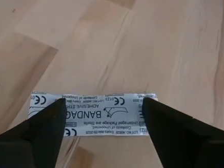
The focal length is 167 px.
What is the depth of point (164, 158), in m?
0.082
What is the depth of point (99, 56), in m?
0.119
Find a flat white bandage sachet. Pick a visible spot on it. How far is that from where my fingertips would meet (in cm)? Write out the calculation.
Where the fingertips would meet: at (108, 104), depth ≈ 10.9 cm
Flat white bandage sachet: at (93, 115), depth ≈ 10.2 cm
Ahead = object depth - fingertip depth = 10.2 - 10.9 = -0.7 cm
Right of the fingertips ≈ -0.9 cm
Down from the fingertips ≈ 0.6 cm
Distance = √(ahead² + right² + down²) = √((-0.7)² + (-0.9)² + 0.6²) = 1.3 cm
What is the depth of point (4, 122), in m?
0.095
